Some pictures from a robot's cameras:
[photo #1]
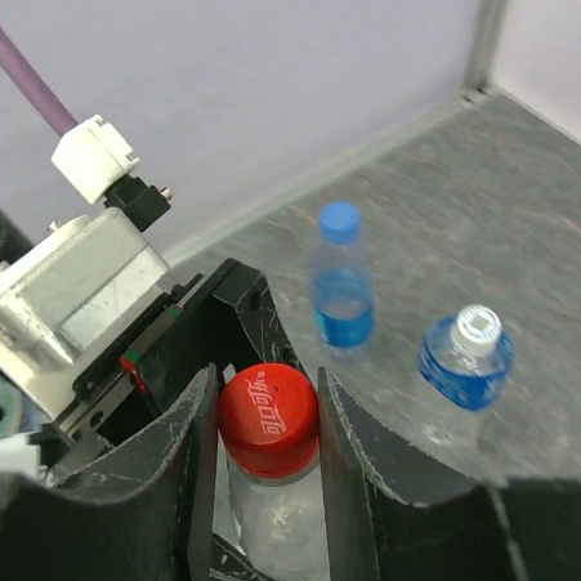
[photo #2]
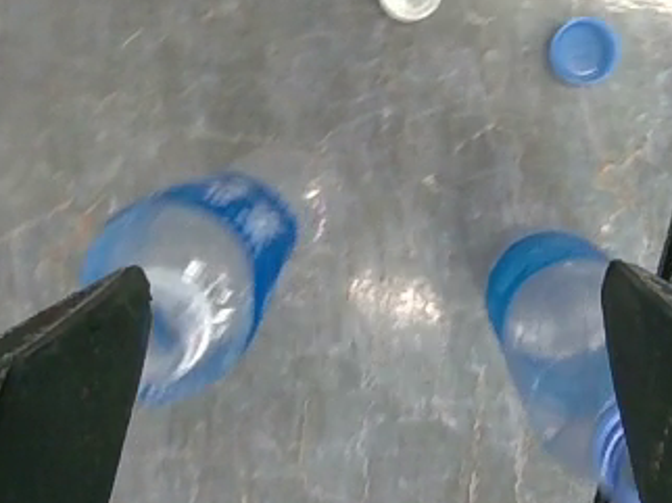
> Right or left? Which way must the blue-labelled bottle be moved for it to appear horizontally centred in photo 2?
right
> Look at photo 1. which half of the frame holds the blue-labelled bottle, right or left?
right
